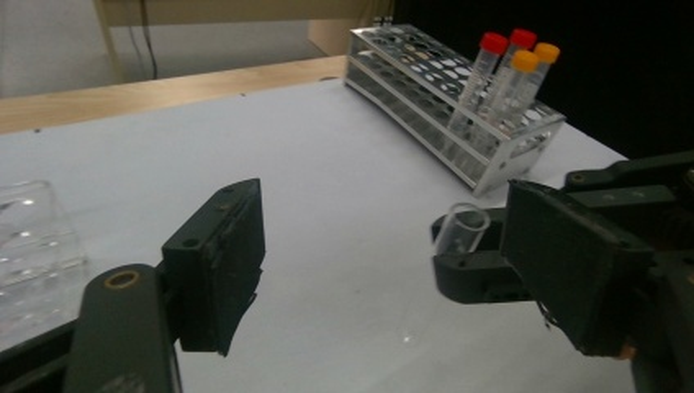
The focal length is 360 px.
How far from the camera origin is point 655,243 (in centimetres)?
14.5

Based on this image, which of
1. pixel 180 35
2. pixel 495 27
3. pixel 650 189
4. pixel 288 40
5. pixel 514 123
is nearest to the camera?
pixel 650 189

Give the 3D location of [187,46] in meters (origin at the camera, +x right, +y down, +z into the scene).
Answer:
(-0.881, -0.829, 1.955)

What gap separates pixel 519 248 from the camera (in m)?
0.092

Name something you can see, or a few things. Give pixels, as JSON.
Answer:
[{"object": "glass tube", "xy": [459, 230]}]

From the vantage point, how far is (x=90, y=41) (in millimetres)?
1831

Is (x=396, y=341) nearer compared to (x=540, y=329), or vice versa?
(x=396, y=341)

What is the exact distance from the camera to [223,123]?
14.87 inches

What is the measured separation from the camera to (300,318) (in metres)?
0.238

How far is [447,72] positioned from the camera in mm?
389

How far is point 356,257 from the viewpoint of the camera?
0.922 feet

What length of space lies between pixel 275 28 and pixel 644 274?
101.85 inches

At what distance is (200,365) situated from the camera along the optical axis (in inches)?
8.16

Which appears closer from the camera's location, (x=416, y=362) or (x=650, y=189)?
(x=650, y=189)

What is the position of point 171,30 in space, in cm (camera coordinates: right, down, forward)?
(-102.6, -97.1, 206.1)

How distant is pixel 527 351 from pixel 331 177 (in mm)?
214

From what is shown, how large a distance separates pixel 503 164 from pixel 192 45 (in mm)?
2089

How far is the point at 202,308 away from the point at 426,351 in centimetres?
20.1
